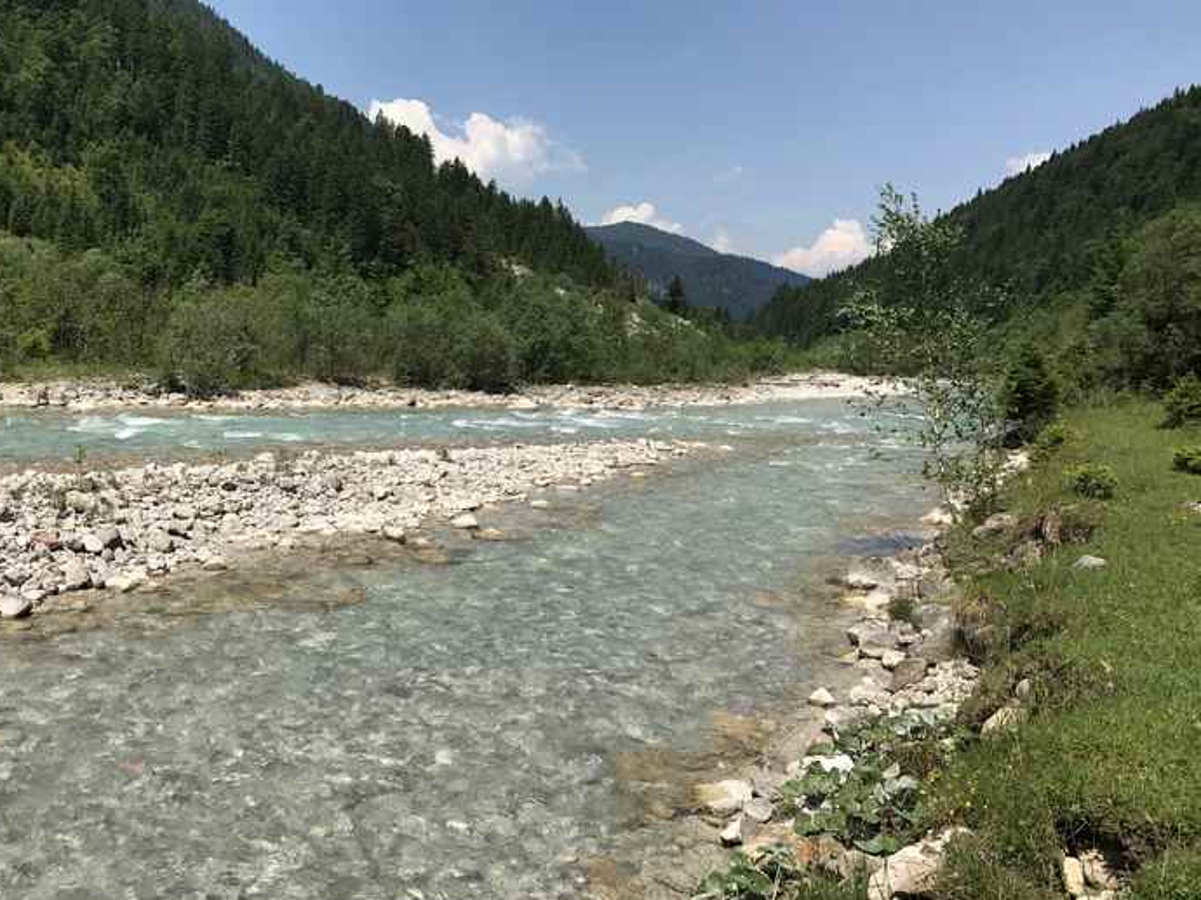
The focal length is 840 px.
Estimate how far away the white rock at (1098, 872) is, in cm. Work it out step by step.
Edge pixels: (1090, 850), (1107, 889)
Physical size ≈ 29.4 cm
Size in pixels = √((1107 − 1090)² + (889 − 850)²) = 43 px
Distance from the camera = focal length × physical size ÷ size in pixels = 840 × 29.4 ÷ 43 = 574.3 cm
